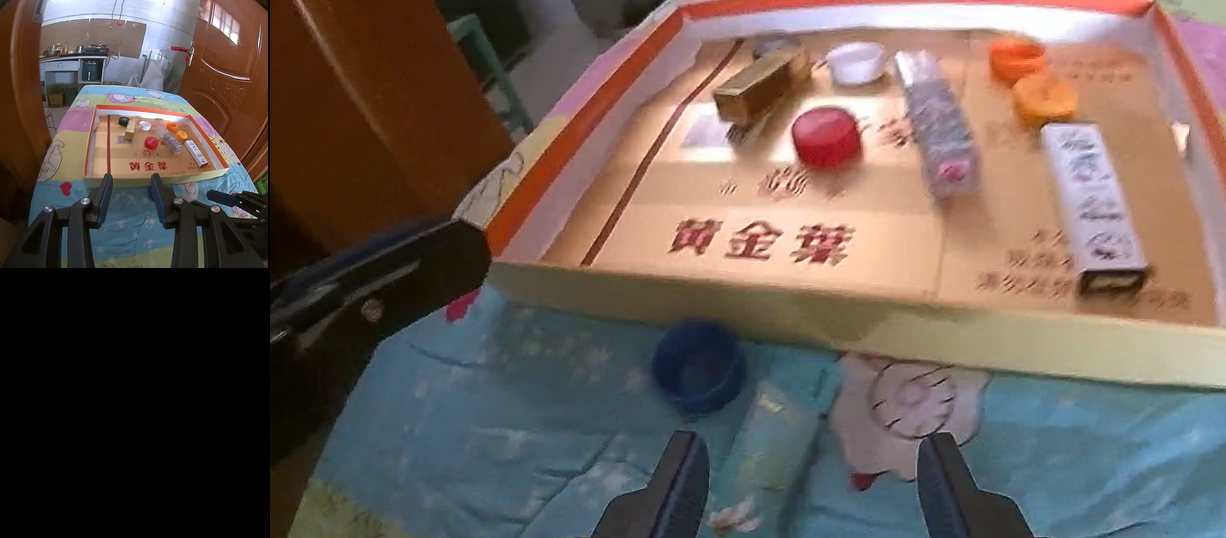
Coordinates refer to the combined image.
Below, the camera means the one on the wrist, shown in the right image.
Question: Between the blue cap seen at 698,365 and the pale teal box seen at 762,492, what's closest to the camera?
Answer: The pale teal box

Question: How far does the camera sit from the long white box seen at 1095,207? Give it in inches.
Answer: 7.0in

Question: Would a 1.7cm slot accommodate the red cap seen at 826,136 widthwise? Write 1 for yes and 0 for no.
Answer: 0

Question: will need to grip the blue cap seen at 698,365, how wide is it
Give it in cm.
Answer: 3.2cm

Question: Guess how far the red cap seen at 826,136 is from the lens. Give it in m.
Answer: 0.227m

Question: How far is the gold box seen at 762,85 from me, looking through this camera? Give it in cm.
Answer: 25.5cm

